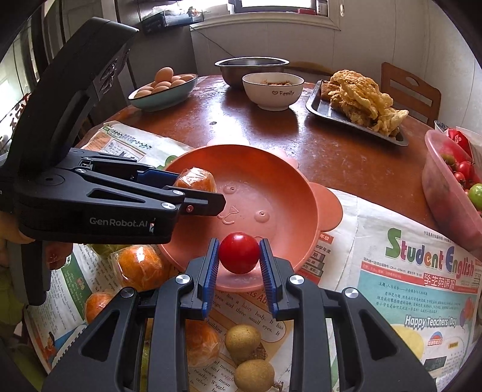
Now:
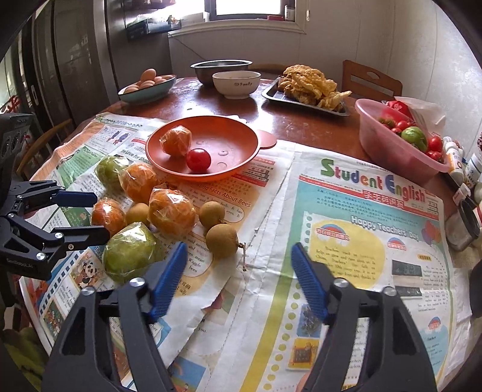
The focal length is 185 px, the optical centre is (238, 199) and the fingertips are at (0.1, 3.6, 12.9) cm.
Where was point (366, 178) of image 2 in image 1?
[430, 256]
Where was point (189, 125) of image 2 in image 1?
[214, 158]
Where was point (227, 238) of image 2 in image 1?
[260, 387]
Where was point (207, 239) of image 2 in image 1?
[235, 378]
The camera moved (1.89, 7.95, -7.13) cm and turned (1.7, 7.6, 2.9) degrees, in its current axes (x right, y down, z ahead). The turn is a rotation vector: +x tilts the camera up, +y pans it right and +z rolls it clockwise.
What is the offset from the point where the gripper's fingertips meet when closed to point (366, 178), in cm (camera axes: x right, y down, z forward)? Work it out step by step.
Match in image 1: (430, 256)
Lens distortion: too large to triangulate
Depth: about 19.9 cm
Right of the camera: about 16.7 cm
Down from the camera: about -2.6 cm
Offset = (right, down, depth) - fingertips = (16.7, -2.6, 19.9) - (0.1, 3.6, 12.9) = (16.6, -6.2, 7.0) cm
If I closed now, would that point be between the fingertips? no
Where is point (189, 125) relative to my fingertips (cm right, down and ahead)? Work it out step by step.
Match in image 1: (214, 158)
Lens distortion: too large to triangulate
Depth: about 26.4 cm
Right of the camera: about -7.7 cm
Down from the camera: about -11.5 cm
Offset = (right, down, depth) - fingertips = (-7.7, -11.5, 26.4) - (0.1, 3.6, 12.9) = (-7.8, -15.1, 13.5) cm
If I closed now, would that point be between the fingertips? no
